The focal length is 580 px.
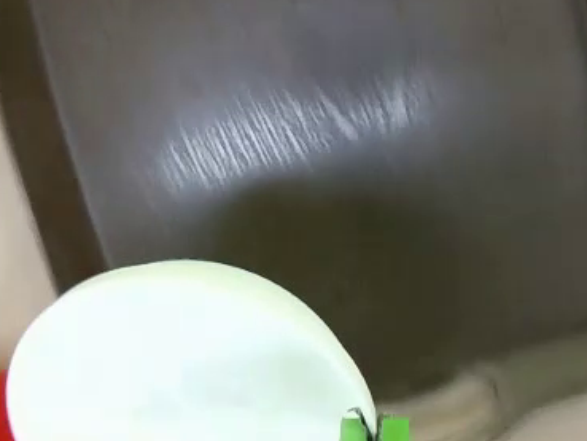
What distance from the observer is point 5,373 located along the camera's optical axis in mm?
292

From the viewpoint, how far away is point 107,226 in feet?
0.879

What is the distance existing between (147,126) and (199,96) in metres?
0.028

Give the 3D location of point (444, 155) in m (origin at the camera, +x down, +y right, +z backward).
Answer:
(-0.030, 0.066, -0.249)

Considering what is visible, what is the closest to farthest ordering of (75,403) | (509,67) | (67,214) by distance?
(75,403)
(509,67)
(67,214)

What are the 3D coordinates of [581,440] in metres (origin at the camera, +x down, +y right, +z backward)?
(0.121, 0.160, -0.276)

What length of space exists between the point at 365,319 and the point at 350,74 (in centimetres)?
11.4

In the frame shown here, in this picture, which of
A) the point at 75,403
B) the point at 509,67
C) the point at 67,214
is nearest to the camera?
the point at 75,403

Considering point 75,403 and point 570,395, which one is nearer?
point 75,403

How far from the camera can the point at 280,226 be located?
26.2cm

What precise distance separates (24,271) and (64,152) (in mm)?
68

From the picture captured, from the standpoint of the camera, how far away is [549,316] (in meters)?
0.261

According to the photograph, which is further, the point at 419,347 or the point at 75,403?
the point at 419,347

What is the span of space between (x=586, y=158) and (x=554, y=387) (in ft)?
0.366

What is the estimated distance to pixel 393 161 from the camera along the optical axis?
251mm

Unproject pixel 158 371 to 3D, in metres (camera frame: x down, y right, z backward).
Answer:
(0.042, -0.039, -0.158)

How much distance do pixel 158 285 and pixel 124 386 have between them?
0.126 feet

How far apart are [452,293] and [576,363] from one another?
2.92 inches

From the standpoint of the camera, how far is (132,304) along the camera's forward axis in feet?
0.487

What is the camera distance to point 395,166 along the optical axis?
252mm

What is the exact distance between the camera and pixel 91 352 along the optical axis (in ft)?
0.513

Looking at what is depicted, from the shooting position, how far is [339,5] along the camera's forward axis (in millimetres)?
238
